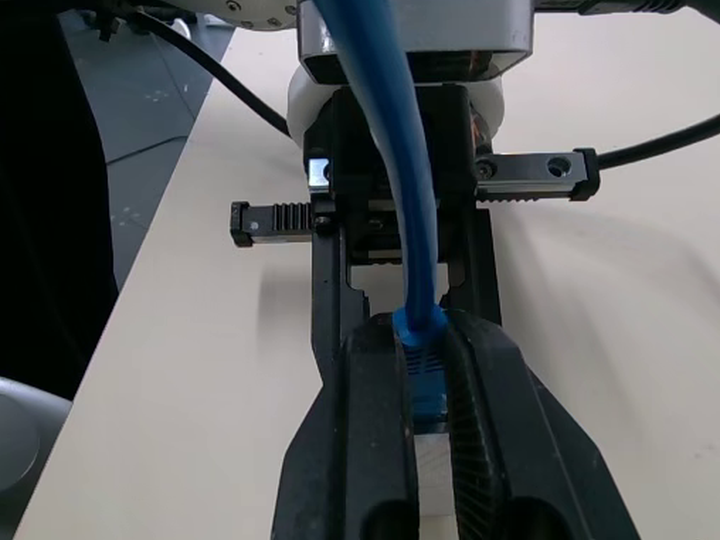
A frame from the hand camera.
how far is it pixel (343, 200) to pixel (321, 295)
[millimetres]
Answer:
23 millimetres
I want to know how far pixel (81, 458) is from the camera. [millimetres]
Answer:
158 millimetres
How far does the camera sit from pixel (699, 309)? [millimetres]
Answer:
182 millimetres
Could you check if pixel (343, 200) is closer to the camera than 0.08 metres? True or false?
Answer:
False
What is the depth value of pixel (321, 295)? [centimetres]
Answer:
13.3 centimetres
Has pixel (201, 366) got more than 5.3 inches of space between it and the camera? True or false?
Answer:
True
